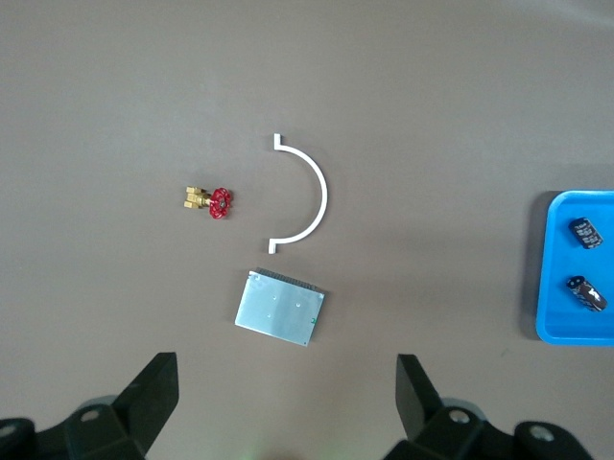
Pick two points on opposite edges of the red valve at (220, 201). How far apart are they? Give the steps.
Actual span ≈ 5.2 cm
Endpoints: (213, 218), (226, 189)
Span in the image = sqrt((226 - 213)^2 + (218 - 189)^2) = 32 px
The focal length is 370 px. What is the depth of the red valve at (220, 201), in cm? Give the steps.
Depth = focal length * actual span / span in the image = 370 * 5.2 / 32 = 60.1 cm
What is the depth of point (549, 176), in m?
0.619
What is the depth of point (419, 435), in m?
0.095
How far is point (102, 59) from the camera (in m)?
0.607
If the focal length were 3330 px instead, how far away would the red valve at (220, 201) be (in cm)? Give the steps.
Depth = focal length * actual span / span in the image = 3330 * 5.2 / 32 = 541.1 cm
